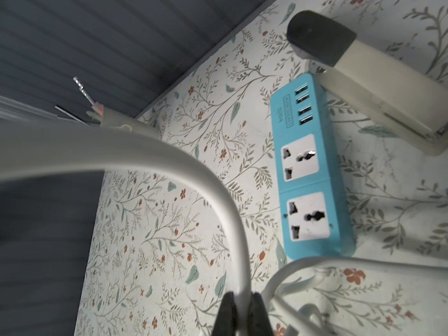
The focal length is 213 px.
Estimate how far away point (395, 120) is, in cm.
16.3
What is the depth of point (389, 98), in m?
0.14
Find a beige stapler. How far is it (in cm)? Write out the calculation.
Location: (381, 79)
Opposite edges: (358, 111), (391, 56)
Size in pixels = sqrt((391 - 358)**2 + (111 - 56)**2) = 64 px
Real size ~ 4.6 cm
Distance = focal length * real size / size in pixels = 213 * 4.6 / 64 = 15.3 cm
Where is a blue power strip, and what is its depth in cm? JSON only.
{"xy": [308, 182], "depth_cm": 17.7}
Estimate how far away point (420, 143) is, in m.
0.15
